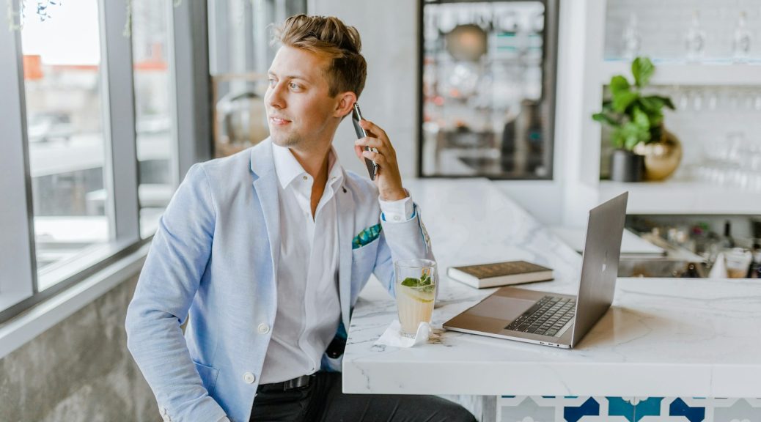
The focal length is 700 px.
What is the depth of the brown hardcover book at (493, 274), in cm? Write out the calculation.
Opposite edges: (453, 279), (551, 269)
Actual span: about 24.5 cm
Span in the image = sqrt((551 - 453)^2 + (279 - 269)^2) = 99 px
Distance from the camera = focal length * actual span / span in the image = 700 * 24.5 / 99 = 173.2 cm
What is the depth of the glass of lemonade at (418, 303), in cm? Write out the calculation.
Opposite edges: (413, 259), (414, 336)
Actual span: about 14.7 cm
Span in the image = sqrt((414 - 413)^2 + (336 - 259)^2) = 77 px
Distance from the camera = focal length * actual span / span in the image = 700 * 14.7 / 77 = 133.6 cm
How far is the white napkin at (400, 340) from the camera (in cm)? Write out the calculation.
Opposite edges: (381, 335), (428, 338)
Actual span: about 8.8 cm
Span in the image = sqrt((428 - 381)^2 + (338 - 335)^2) = 47 px
Distance from the camera = focal length * actual span / span in the image = 700 * 8.8 / 47 = 131.1 cm
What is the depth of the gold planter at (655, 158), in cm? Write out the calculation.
Opposite edges: (644, 168), (681, 144)
Actual span: about 25.8 cm
Span in the image = sqrt((681 - 644)^2 + (168 - 144)^2) = 44 px
Distance from the camera = focal length * actual span / span in the image = 700 * 25.8 / 44 = 410.5 cm
